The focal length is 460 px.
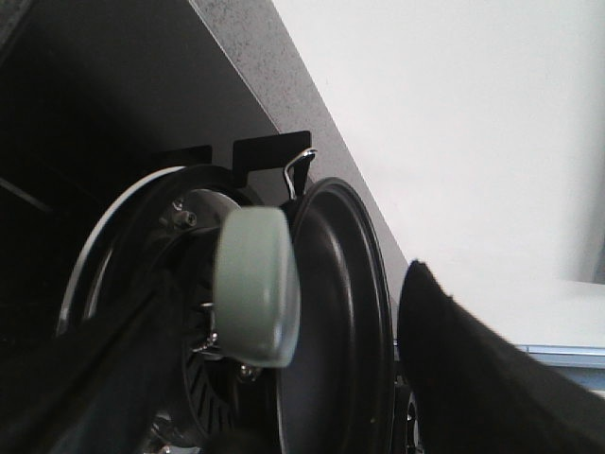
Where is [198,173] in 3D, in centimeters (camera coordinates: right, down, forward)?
(-5.6, -1.7, 24.8)

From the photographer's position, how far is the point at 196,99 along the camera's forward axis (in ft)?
0.902

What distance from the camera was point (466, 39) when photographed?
39.0 cm

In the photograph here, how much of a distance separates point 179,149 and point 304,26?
0.672 ft

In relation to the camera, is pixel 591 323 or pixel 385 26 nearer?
pixel 385 26

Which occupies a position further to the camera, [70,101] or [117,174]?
[117,174]

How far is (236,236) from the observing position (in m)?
0.089

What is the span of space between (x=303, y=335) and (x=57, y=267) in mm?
130

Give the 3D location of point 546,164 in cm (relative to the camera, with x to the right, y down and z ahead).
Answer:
(27.1, -4.7, 51.9)

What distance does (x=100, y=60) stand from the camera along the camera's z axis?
0.211 m

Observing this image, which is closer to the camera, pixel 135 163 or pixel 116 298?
pixel 116 298

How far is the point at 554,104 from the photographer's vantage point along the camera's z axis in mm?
439

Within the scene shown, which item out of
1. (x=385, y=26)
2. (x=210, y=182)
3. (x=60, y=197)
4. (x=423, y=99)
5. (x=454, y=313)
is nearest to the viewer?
(x=454, y=313)

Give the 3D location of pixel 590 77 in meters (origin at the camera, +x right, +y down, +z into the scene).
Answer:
(0.248, -0.111, 0.404)

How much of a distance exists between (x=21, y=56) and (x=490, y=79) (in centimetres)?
37.6

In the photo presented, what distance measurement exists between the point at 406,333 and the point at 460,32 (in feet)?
1.123

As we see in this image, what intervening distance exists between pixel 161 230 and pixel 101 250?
33 mm

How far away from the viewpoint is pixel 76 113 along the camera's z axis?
19.7 cm

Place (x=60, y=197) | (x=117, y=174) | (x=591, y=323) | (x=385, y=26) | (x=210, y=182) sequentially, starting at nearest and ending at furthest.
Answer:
(x=60, y=197)
(x=117, y=174)
(x=210, y=182)
(x=385, y=26)
(x=591, y=323)

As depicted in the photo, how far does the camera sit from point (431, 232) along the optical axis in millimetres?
708

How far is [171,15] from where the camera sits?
0.260 meters

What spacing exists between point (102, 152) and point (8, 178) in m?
0.046

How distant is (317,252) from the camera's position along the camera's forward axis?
0.270 metres
